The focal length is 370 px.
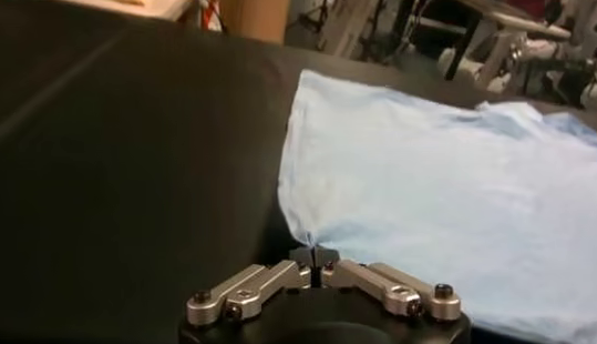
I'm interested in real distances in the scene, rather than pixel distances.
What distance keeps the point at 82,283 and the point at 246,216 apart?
0.134 meters

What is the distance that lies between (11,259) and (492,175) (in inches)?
19.61

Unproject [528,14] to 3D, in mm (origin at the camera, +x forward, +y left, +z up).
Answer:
(1660, -1064, 723)

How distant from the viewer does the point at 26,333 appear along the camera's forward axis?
0.218 metres

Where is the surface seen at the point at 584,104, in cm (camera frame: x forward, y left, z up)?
(184.7, -146.5, 34.3)

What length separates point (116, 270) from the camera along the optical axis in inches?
10.30

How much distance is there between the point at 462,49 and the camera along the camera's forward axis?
2442 mm

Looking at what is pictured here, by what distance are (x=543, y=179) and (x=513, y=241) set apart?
171 millimetres

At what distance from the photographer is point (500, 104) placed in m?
0.645

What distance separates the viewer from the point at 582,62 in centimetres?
148.5

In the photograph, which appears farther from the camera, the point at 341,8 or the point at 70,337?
the point at 341,8

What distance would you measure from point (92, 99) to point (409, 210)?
14.86 inches

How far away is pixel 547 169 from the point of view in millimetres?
509

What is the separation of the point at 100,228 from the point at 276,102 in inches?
11.37

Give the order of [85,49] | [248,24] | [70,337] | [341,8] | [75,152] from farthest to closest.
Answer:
[341,8]
[248,24]
[85,49]
[75,152]
[70,337]

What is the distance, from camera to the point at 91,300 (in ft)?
0.791

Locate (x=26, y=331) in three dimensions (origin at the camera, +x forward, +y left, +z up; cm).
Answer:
(21.9, 16.5, -9.6)

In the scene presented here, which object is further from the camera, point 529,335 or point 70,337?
point 529,335

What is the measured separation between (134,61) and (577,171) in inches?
25.77

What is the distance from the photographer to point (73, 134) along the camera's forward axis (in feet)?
1.196

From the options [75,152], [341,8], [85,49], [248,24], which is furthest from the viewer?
[341,8]

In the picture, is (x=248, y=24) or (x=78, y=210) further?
(x=248, y=24)

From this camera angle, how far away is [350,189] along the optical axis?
1.260ft
